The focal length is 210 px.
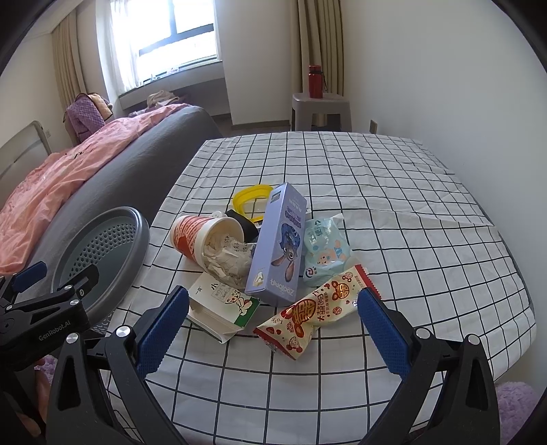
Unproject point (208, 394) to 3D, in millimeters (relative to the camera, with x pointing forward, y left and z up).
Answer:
(151, 64, -162)

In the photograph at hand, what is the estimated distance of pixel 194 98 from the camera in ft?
6.535

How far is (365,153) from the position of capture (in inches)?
18.51

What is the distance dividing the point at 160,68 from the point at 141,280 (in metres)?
2.990

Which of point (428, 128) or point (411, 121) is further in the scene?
point (411, 121)

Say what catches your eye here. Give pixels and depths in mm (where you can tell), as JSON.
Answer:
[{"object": "purple carton box", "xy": [278, 246], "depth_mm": 216}, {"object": "tipped red-and-white paper cup", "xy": [201, 236], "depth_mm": 216}, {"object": "pale blue wipes pack", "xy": [324, 250], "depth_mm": 241}, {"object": "grey stool", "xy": [321, 110], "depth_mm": 899}, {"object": "yellow ring", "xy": [251, 202]}, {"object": "red-and-cream snack wrapper", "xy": [314, 312], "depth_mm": 195}]

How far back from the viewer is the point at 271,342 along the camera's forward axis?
17.3 cm

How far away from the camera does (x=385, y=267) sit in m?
0.243

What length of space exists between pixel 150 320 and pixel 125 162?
0.689 m

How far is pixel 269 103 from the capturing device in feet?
5.771

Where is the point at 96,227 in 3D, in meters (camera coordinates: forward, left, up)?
(0.348, 0.401, 0.003)

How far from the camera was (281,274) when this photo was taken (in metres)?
0.205

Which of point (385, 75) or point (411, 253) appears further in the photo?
point (385, 75)

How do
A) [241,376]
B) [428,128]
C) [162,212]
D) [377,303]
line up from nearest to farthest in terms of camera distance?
1. [377,303]
2. [241,376]
3. [162,212]
4. [428,128]

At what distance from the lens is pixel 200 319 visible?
19.5 cm

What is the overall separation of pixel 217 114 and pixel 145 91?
3.193 ft

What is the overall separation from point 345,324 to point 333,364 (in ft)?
0.151

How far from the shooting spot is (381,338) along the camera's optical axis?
0.247 feet
